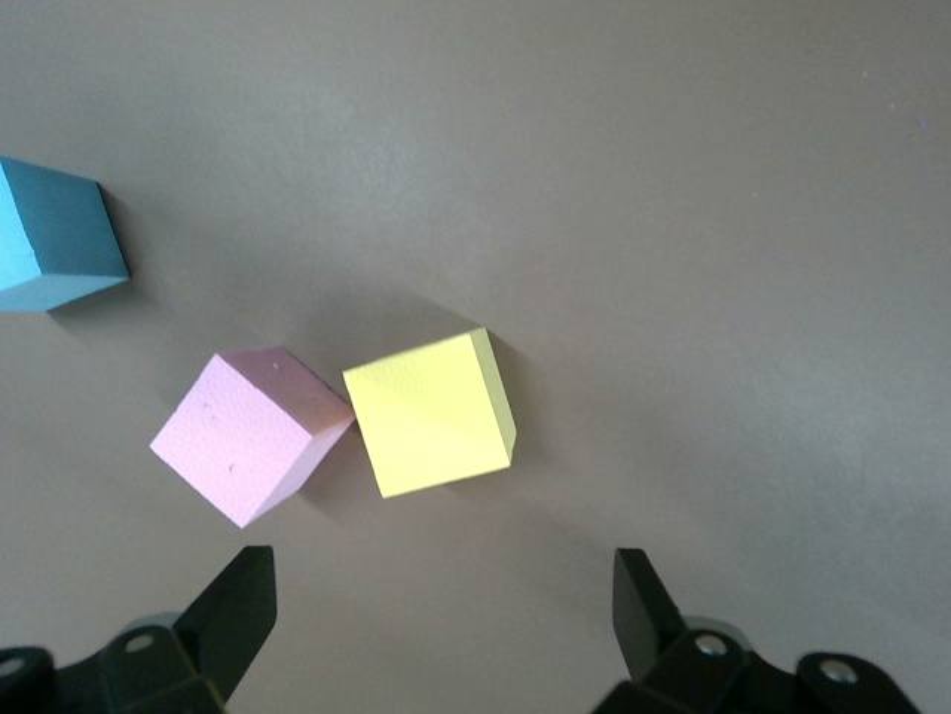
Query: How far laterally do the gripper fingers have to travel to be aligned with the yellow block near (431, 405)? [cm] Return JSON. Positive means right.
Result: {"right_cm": -1.1}
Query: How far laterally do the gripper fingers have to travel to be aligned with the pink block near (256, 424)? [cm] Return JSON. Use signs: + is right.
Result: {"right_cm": -9.3}
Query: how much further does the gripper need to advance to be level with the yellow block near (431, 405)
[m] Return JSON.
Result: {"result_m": 0.091}
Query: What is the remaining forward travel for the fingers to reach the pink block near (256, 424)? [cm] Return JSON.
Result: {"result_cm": 10.3}
